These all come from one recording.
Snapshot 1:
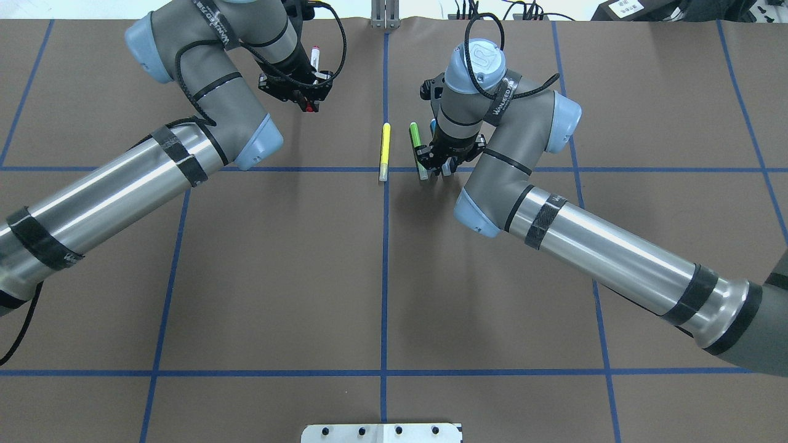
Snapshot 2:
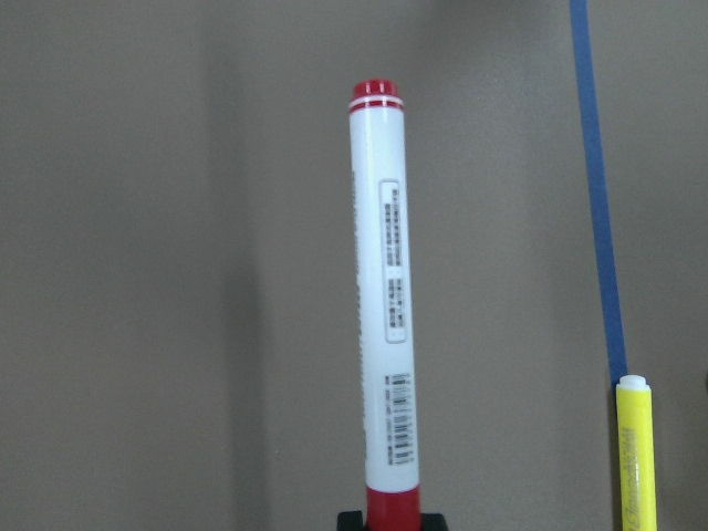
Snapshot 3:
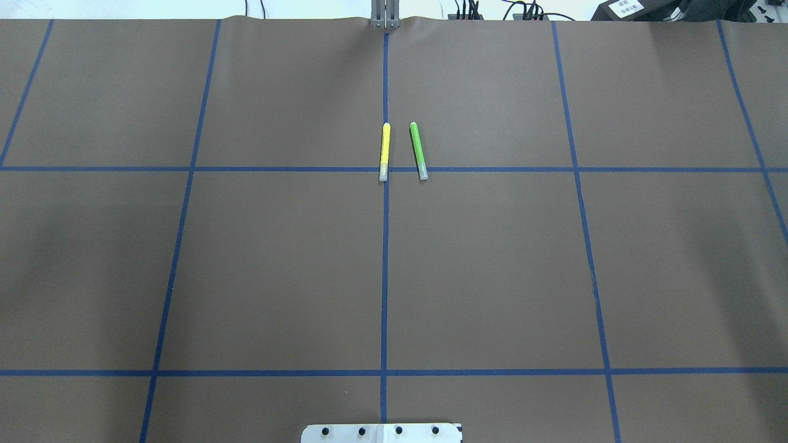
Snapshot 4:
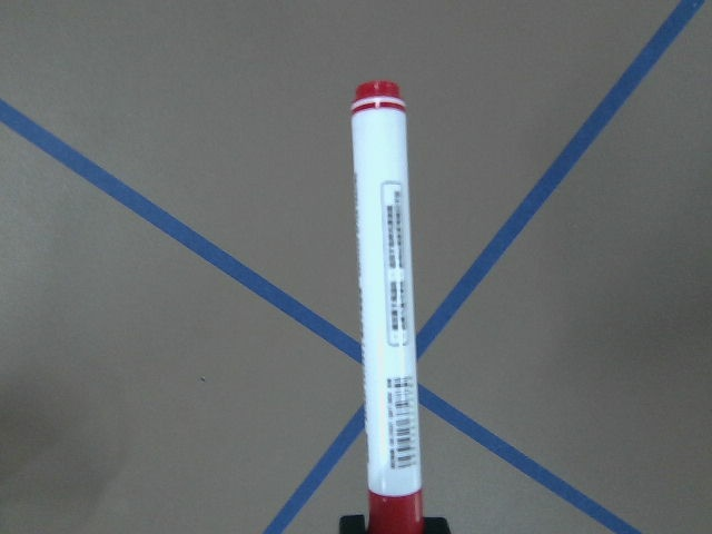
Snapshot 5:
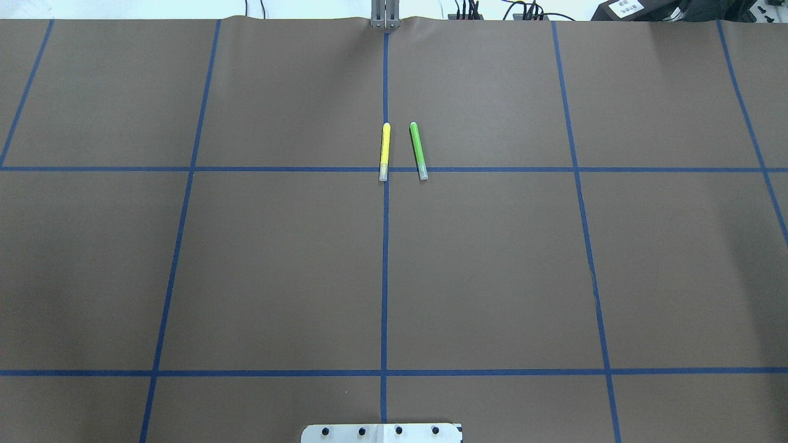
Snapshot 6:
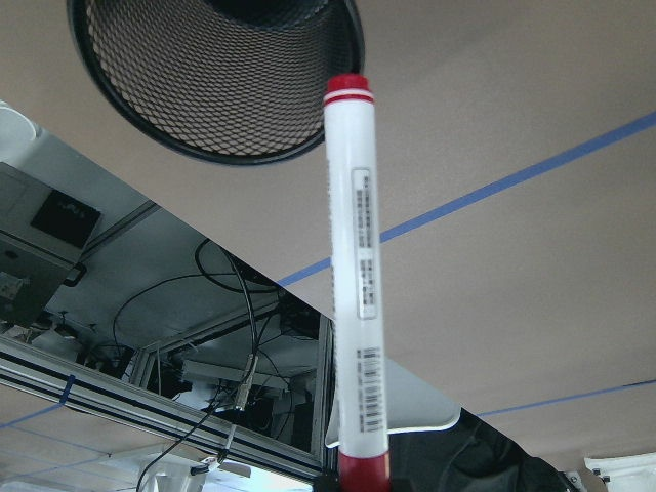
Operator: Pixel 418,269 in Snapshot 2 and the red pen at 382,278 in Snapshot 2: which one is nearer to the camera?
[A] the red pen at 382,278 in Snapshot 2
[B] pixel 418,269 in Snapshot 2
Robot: [A]
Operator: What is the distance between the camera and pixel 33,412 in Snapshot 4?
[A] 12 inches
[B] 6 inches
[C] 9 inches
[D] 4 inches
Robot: [A]
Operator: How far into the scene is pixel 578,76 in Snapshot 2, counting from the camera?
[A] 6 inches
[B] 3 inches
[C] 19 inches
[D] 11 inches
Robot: [D]
